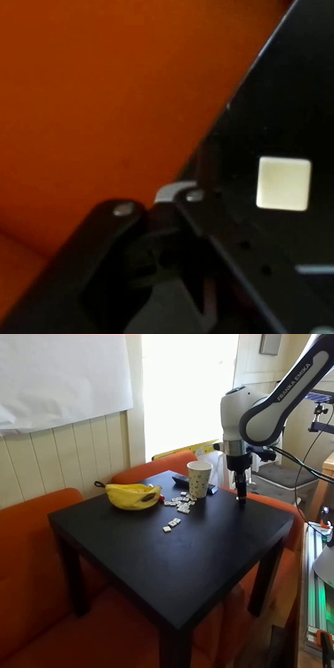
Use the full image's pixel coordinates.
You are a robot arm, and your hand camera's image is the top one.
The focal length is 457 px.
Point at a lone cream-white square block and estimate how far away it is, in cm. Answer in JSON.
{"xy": [284, 184], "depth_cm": 17.4}
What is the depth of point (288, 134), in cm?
17.2
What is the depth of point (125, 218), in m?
0.111
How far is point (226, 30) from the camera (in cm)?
59.2
